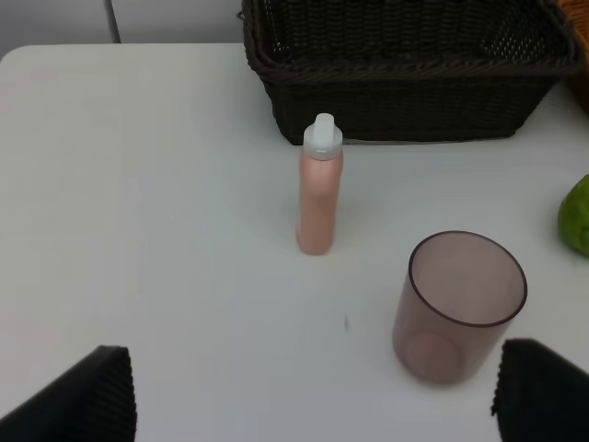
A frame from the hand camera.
If you faced the camera, which of your ears, left or right, would be nearer to the mauve cup at x=465, y=289?
a. left b. right
a. left
For someone standing behind the camera and looking the same way, is the dark brown basket at x=401, y=69 to their left or right?
a. right b. left
a. right
Counting the pink bottle at x=322, y=156 and the mauve cup at x=465, y=289, how many lie further right in the image than the mauve cup at x=465, y=289: one or none?
a. one b. none
b. none
Starting from the middle of the photo, should the arm slide left or right to avoid the dark brown basket at x=401, y=69?
a. right b. left
b. left
